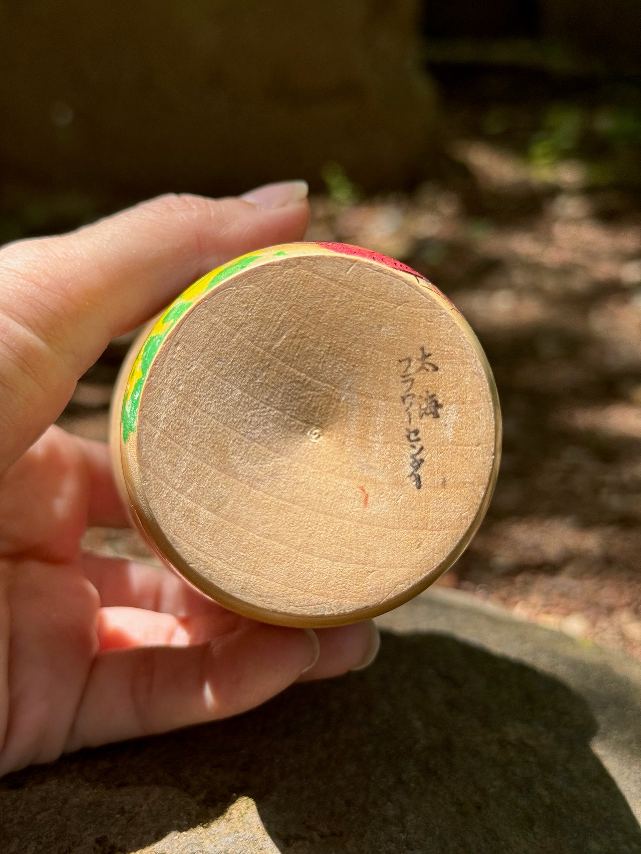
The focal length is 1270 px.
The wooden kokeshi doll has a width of 7.2 centimeters.
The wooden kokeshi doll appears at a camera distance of 23.9 centimeters.
